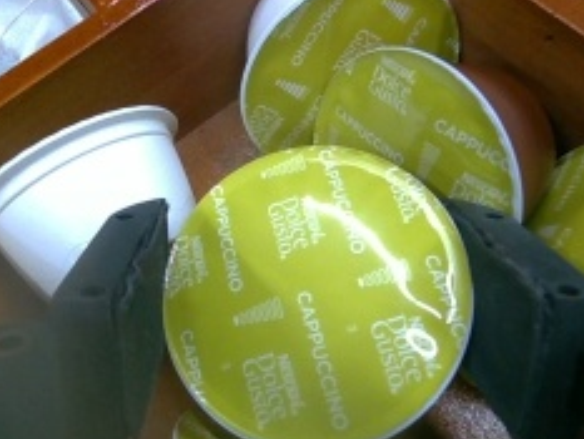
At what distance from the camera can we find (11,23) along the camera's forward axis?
0.132 metres

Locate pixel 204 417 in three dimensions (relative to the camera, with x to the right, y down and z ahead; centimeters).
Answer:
(-1.3, 3.0, 8.2)

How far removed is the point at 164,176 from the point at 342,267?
5.1 cm

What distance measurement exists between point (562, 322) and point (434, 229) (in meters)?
0.021

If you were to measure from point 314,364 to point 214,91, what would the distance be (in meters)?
0.095

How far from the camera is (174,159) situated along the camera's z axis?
0.394ft

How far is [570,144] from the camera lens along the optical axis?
0.120 meters

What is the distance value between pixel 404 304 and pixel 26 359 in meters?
0.050

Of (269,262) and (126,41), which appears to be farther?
(126,41)

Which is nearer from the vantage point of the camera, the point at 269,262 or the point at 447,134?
the point at 269,262

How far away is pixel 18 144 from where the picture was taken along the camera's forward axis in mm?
117

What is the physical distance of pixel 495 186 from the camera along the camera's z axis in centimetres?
8.8

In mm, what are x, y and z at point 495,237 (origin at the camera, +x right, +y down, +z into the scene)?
(29, 3, 82)

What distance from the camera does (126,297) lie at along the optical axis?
7.1 cm

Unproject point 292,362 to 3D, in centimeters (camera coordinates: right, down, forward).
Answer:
(0.0, 2.0, 7.9)

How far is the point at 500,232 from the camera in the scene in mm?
83

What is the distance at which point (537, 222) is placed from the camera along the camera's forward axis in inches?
4.55

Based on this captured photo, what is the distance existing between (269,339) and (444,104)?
58mm

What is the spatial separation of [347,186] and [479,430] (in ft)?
0.238

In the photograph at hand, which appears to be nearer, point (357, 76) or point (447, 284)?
point (447, 284)

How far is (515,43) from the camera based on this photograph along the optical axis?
0.115 metres
